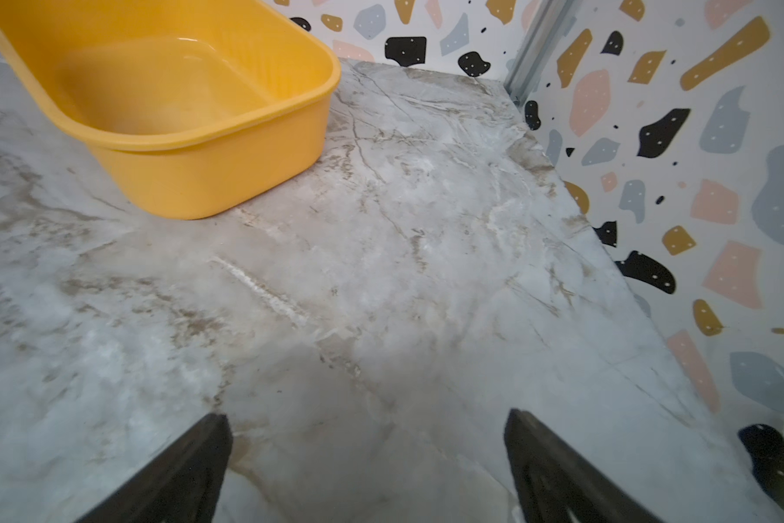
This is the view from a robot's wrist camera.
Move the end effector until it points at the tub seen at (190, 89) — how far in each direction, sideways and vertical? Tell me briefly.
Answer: Approximately 16.5 centimetres to the left and 9.8 centimetres up.
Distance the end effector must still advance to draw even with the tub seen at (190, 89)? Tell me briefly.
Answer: 23.8 centimetres along the approach axis.
